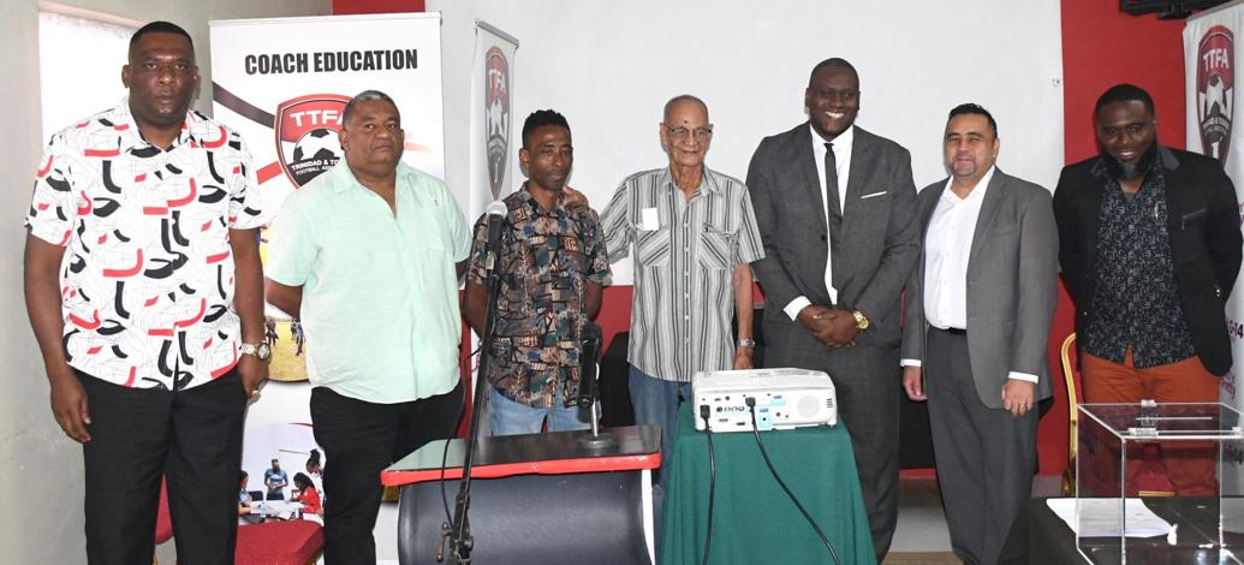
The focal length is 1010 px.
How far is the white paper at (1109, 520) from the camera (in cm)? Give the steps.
Opposite edges: (1046, 500), (1173, 529)
True size across the line of sight ≈ 27.3 cm
Apparent size = sqrt((1173 - 1046)^2 + (529 - 500)^2) = 130 px
Depth = focal length * true size / apparent size = 1010 * 27.3 / 130 = 212.1 cm
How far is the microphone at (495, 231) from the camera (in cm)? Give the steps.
Opposite edges: (494, 201), (492, 272)
True size across the line of sight ≈ 15.6 cm
Apparent size = sqrt((494 - 492)^2 + (272 - 201)^2) = 71 px
Depth = focal length * true size / apparent size = 1010 * 15.6 / 71 = 221.9 cm
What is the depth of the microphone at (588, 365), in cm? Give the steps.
Opposite edges: (591, 322), (587, 408)
True size across the line of sight ≈ 19.7 cm
Apparent size = sqrt((591 - 587)^2 + (408 - 322)^2) = 86 px
Depth = focal length * true size / apparent size = 1010 * 19.7 / 86 = 231.4 cm
